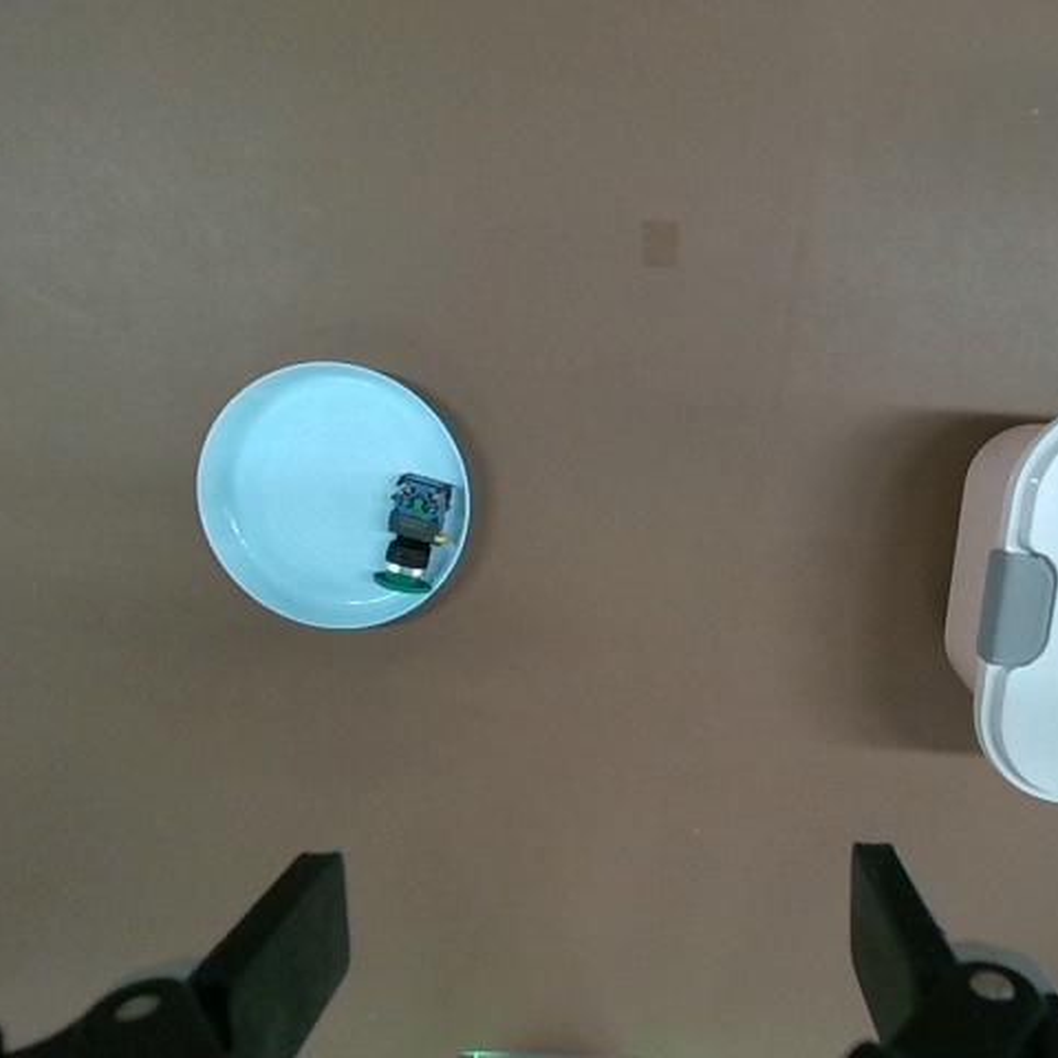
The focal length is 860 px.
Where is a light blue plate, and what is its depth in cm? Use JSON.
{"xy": [305, 457], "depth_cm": 59.5}
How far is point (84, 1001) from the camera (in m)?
0.675
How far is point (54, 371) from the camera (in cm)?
58.0
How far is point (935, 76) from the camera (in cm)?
56.0
